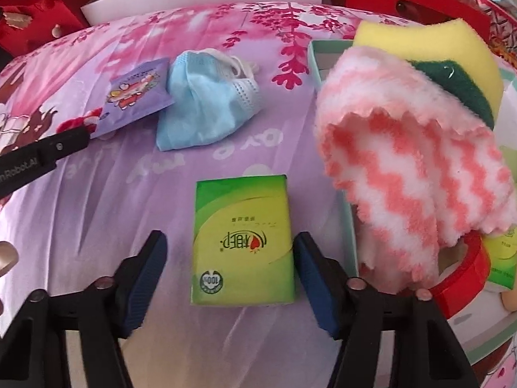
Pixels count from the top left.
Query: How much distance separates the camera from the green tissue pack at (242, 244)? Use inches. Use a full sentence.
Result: The distance from the camera to the green tissue pack at (242, 244) is 4.1 in.
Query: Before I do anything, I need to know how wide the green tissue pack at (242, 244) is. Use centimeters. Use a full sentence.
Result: To fit around the green tissue pack at (242, 244), the fingers should spread 4.4 cm.
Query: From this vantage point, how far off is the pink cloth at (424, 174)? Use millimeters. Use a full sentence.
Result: From the viewpoint of this photo, the pink cloth at (424, 174) is 70 mm away.
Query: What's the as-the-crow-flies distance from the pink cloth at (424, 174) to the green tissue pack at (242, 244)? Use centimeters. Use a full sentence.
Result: A straight line from the pink cloth at (424, 174) to the green tissue pack at (242, 244) would be 8.1 cm long.
